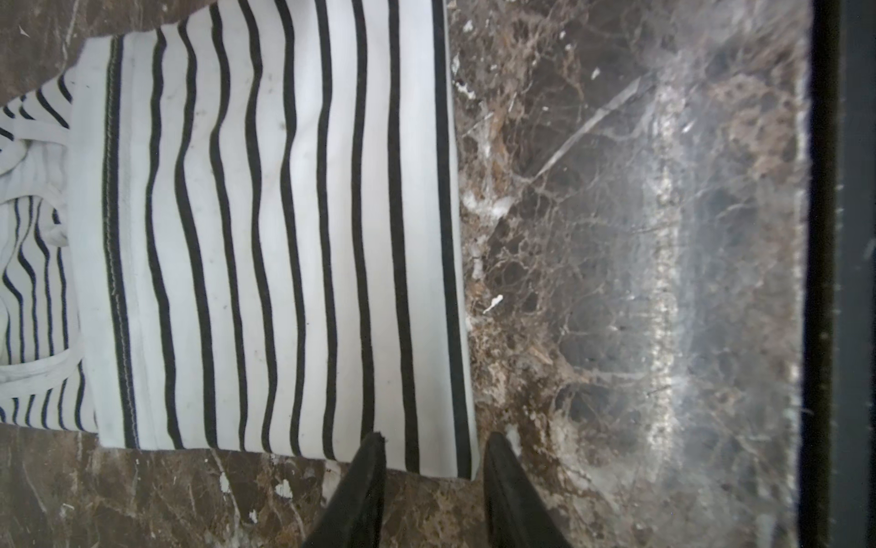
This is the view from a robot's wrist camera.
Tell me how much farther the gripper must advance to line up with the striped cloth seen at 263,204. [cm]
=> approx. 7.9 cm
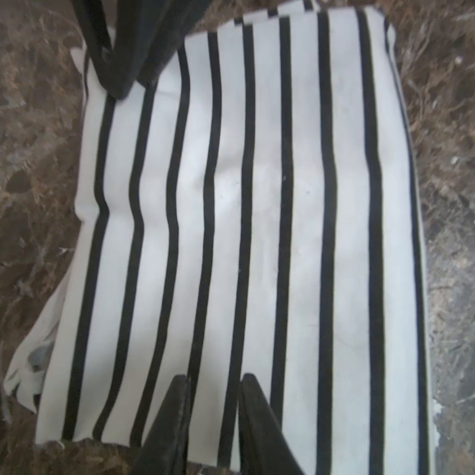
Tell me how much farther the gripper must advance to line up with the striped cloth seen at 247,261. [cm]
=> approx. 4.3 cm
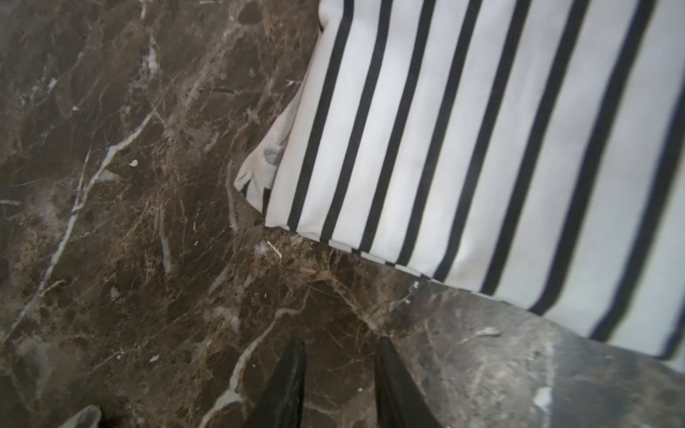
Tell me how much farther the gripper must advance to line up with the striped cloth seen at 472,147. [cm]
=> approx. 4.5 cm
